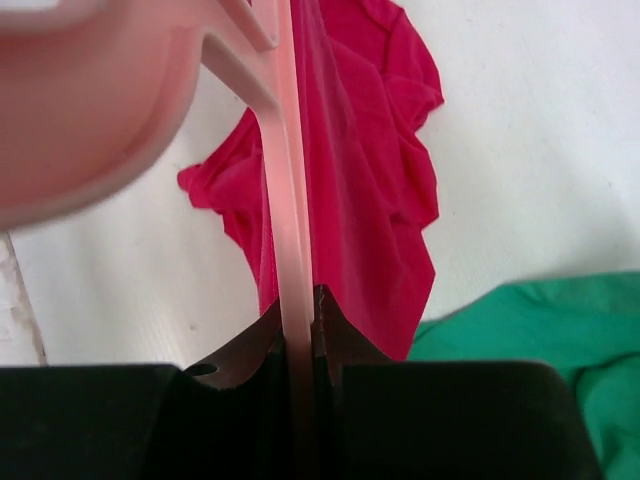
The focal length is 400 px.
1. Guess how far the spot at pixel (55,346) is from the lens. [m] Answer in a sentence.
Along the camera's viewing axis, the spot at pixel (55,346) is 0.316 meters out.
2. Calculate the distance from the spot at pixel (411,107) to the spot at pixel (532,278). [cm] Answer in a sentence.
Measured in 3D, the distance from the spot at pixel (411,107) to the spot at pixel (532,278) is 19.2 centimeters.
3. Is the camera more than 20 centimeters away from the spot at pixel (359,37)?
Yes
